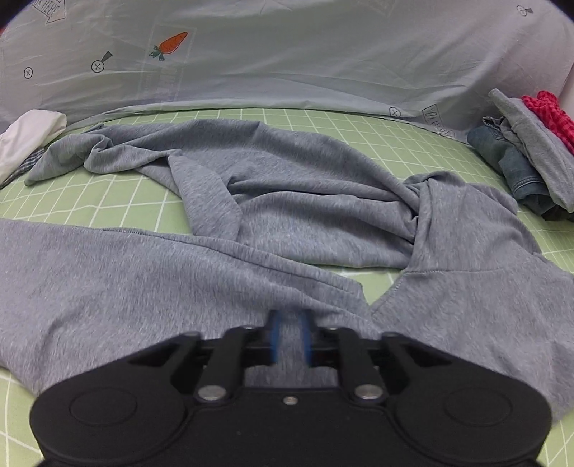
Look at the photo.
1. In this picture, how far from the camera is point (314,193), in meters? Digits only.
0.25
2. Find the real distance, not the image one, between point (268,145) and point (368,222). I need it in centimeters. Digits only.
17
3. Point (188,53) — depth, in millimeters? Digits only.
351
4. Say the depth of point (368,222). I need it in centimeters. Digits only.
22
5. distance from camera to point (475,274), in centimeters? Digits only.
19
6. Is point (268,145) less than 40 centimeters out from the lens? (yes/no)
Yes.
